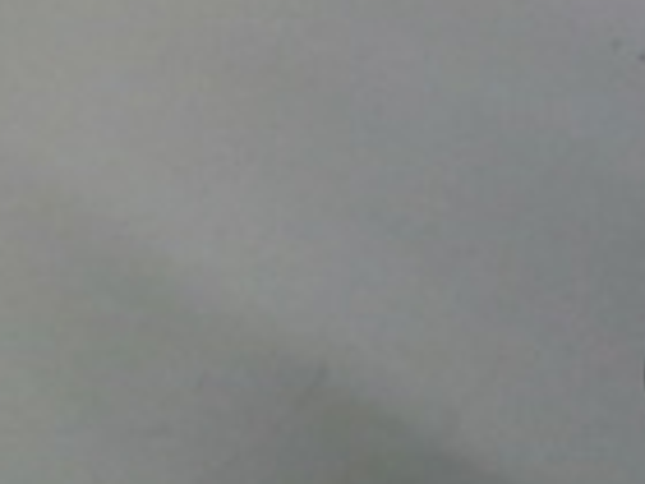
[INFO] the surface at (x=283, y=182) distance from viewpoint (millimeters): 168
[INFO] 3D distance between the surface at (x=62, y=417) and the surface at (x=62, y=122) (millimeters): 54
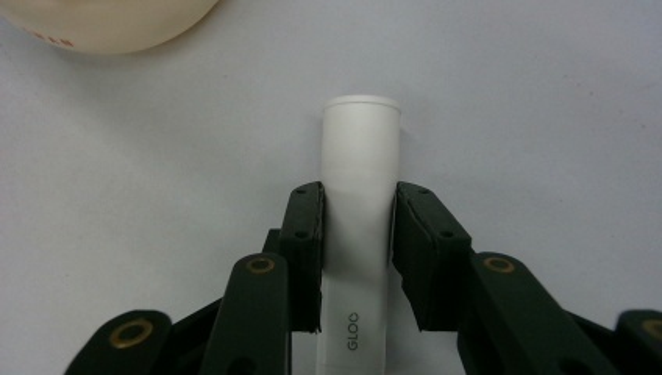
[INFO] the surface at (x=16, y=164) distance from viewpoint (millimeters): 131
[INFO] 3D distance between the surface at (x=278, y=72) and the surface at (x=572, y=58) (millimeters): 102
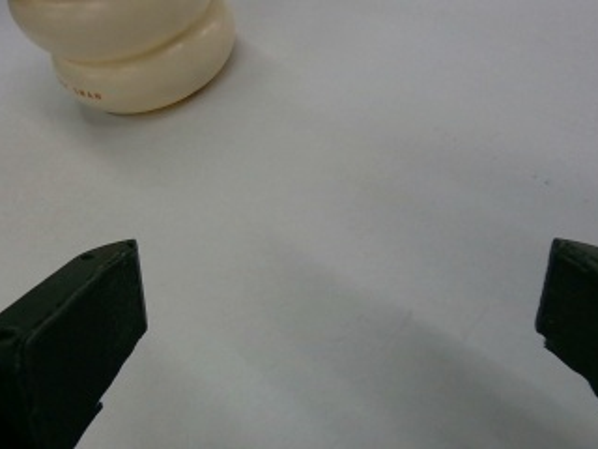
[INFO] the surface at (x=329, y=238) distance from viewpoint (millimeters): 161
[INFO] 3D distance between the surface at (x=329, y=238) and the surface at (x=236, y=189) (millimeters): 50
